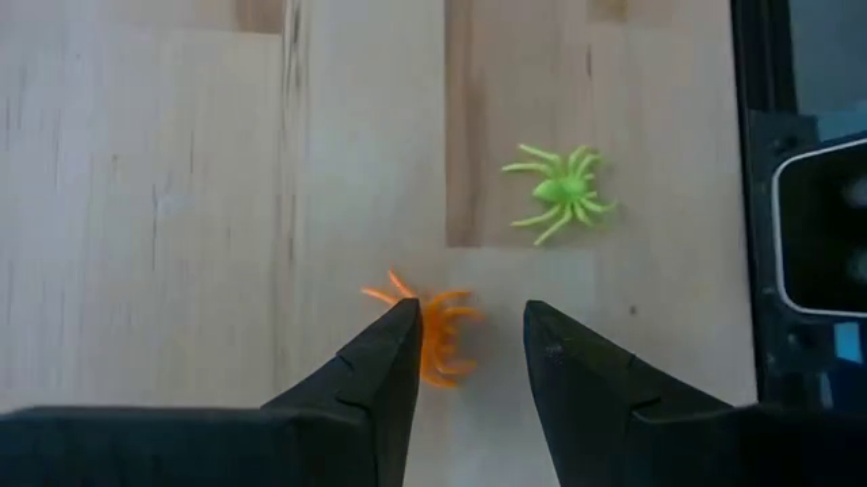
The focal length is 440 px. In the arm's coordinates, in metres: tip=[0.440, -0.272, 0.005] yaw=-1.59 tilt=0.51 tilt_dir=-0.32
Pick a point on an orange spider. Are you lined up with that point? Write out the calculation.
Orange spider: at (432, 329)
Going straight down, the gripper lands at: (468, 322)
Offset right in the image ≈ -0.010 m
Offset up in the image ≈ -0.001 m
Image right, in the arm's axes = (cos(yaw), sin(yaw)) = (cos(-1.59), sin(-1.59)) = (-0.019, -1.000)
Image up, in the arm's axes = (-sin(yaw), cos(yaw)) = (1.000, -0.019)
Move = offset right × image right + offset up × image up = -0.010 × (-0.019, -1.000) + (-0.001) × (1.000, -0.019) = (-0.001, 0.010) m
New position = tip + move = (0.440, -0.272) + (-0.001, 0.010) = (0.439, -0.262) m
Length of the move = √((-0.001)² + 0.010²) = 0.010 m
Lined up (within 0.02 m)? 0.010 < 0.02, so yes
